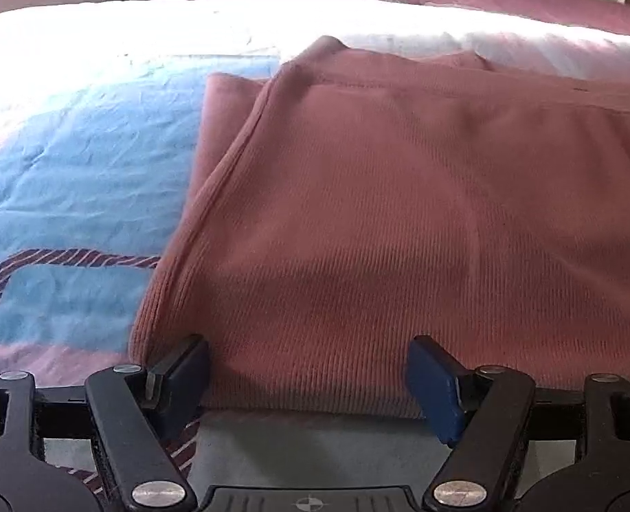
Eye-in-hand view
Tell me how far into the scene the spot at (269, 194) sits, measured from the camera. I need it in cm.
about 21.6 cm

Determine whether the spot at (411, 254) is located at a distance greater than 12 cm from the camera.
yep

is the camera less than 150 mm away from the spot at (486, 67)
nope

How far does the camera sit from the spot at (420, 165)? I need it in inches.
about 9.0 in

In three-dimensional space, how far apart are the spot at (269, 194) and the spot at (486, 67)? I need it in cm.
about 22.6 cm

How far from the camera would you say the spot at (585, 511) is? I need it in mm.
about 59 mm

